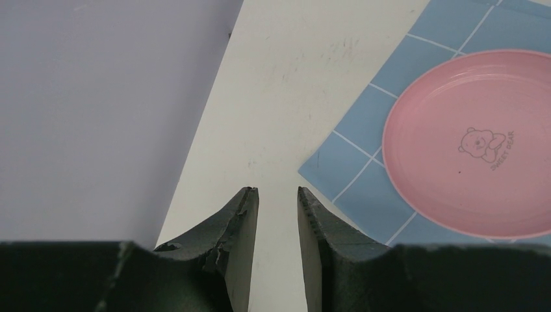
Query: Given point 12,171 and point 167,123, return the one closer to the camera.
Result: point 12,171
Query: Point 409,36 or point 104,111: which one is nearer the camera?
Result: point 409,36
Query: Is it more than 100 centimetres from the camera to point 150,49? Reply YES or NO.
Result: NO
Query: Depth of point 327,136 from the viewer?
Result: 42.0 centimetres
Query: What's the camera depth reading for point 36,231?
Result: 45.3 centimetres
